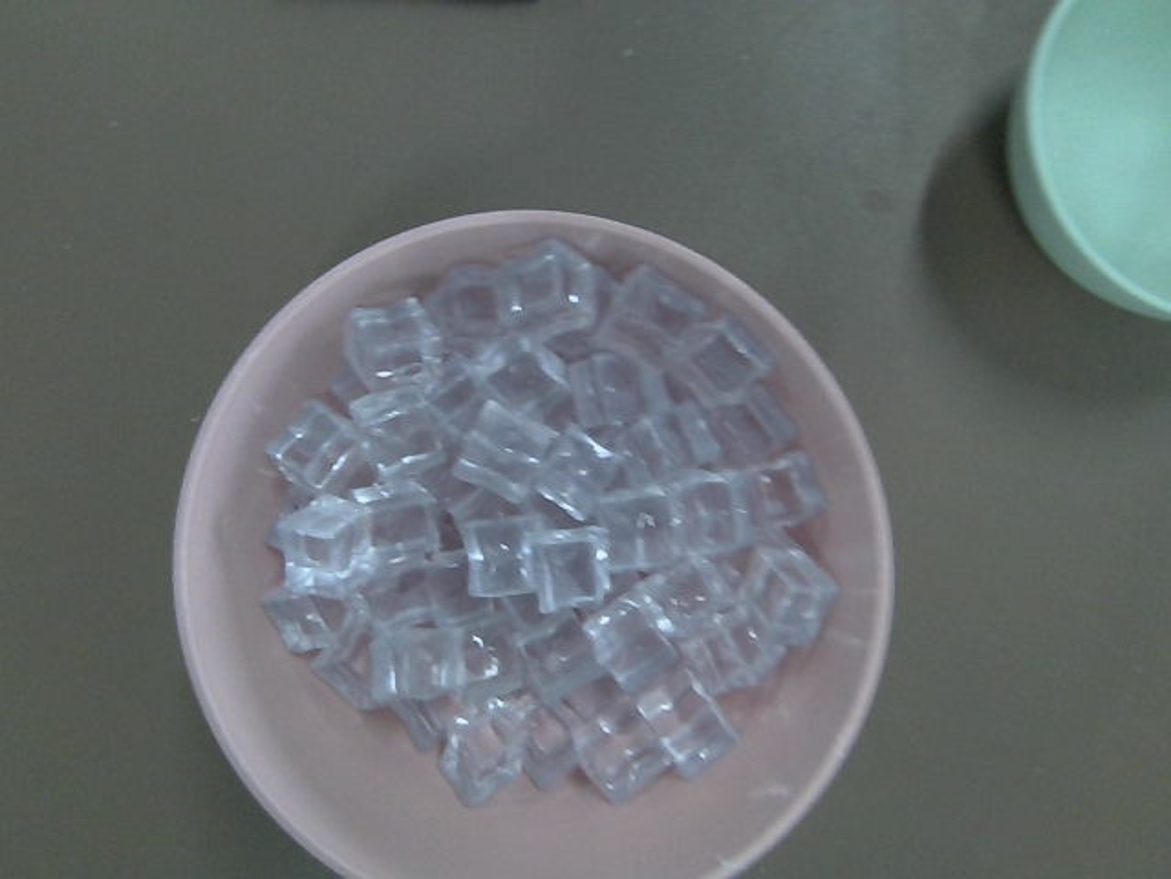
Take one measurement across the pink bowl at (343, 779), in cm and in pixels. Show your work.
Actual size ≈ 20.5 cm
Opposite edges: (174, 544), (890, 544)
Apparent size = 890 - 174 = 716 px
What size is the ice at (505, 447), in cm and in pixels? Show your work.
Actual size ≈ 2.5 cm
Opposite edges: (486, 487), (520, 416)
Apparent size = √((520 - 486)² + (487 - 416)²) = 79 px
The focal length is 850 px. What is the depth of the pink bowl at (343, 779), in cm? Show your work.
Distance = focal length · actual size / apparent size = 850 · 20.5 / 716 = 24.3 cm
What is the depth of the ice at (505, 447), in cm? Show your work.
Distance = focal length · actual size / apparent size = 850 · 2.5 / 79 = 26.9 cm
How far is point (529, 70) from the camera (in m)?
0.335
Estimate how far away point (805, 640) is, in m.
0.265
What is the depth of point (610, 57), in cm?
33.4
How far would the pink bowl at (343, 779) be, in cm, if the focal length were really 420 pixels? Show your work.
Distance = focal length · actual size / apparent size = 420 · 20.5 / 716 = 12.0 cm
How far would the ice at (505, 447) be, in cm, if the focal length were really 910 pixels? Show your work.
Distance = focal length · actual size / apparent size = 910 · 2.5 / 79 = 28.8 cm
